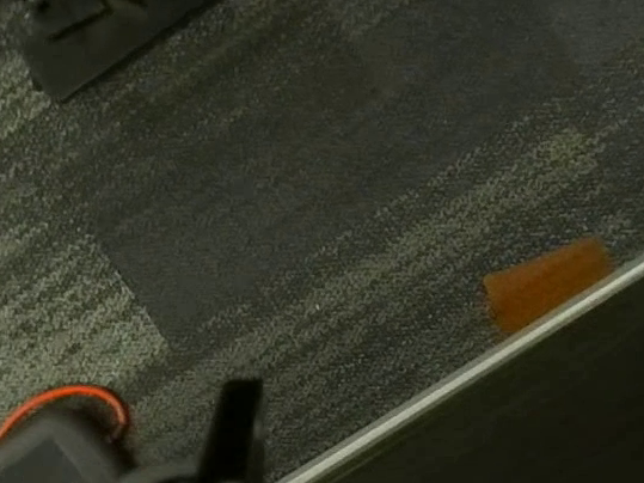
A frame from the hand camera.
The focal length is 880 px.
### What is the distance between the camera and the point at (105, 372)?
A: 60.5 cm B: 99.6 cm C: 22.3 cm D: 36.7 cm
B: 99.6 cm

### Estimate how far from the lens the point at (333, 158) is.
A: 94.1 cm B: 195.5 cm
A: 94.1 cm

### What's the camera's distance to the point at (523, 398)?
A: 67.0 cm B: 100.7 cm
A: 67.0 cm

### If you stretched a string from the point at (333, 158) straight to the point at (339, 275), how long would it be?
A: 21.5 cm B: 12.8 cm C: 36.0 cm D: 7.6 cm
B: 12.8 cm

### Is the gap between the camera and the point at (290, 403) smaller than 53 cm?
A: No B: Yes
A: No

